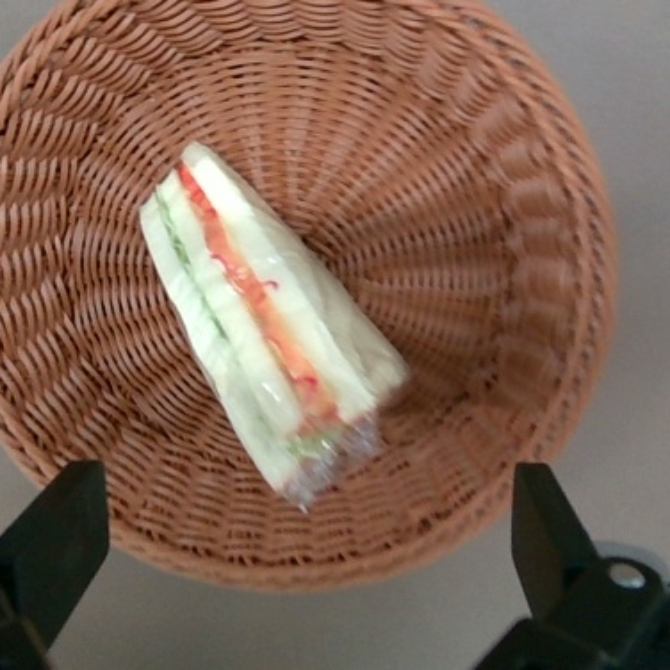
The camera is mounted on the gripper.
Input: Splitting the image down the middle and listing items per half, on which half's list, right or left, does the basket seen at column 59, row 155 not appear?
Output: Right
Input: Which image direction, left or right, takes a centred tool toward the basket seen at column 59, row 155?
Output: Left
